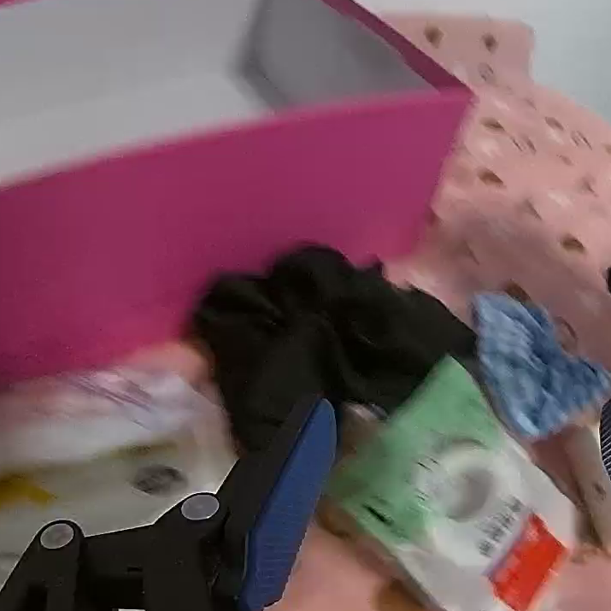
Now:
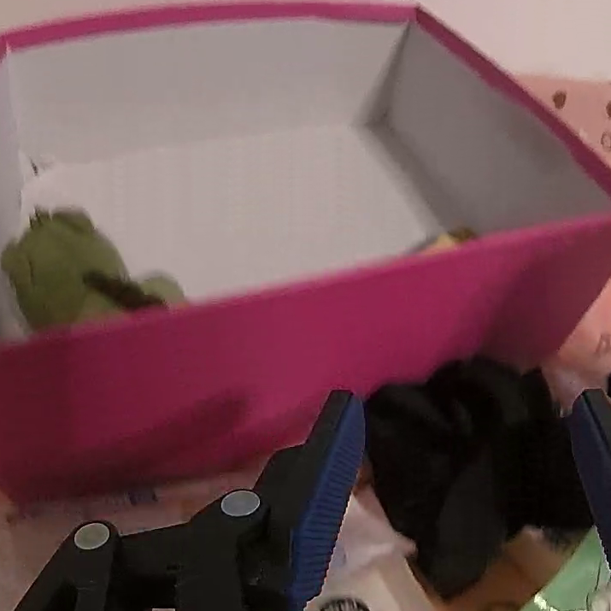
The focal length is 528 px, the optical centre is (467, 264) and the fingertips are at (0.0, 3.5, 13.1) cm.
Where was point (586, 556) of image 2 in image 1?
[406, 425]
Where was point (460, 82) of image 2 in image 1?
[314, 15]
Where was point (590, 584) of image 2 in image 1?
[410, 455]
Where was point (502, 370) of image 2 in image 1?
[330, 254]
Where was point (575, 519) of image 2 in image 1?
[398, 390]
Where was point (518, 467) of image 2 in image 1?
[342, 345]
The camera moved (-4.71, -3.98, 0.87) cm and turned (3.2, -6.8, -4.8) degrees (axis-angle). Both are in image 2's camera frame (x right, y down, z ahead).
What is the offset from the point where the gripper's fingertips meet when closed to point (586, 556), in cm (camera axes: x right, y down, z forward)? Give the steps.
In image 1: (406, 425)
Lens distortion: too large to triangulate
Estimated depth ~ 16.3 cm
Right of the camera ~ 4.2 cm
Down from the camera ~ 10.3 cm
Offset = (right, down, depth) - fingertips = (4.2, 10.3, 16.3) - (0.0, 3.5, 13.1) = (4.2, 6.8, 3.2) cm
Between the fingers? no
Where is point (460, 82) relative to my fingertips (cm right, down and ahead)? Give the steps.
In image 1: (314, 15)
Lens distortion: too large to triangulate
Estimated depth ~ 32.8 cm
Right of the camera ~ -0.5 cm
Down from the camera ~ -11.8 cm
Offset = (right, down, depth) - fingertips = (-0.5, -11.8, 32.8) - (0.0, 3.5, 13.1) = (-0.5, -15.3, 19.7) cm
Between the fingers? no
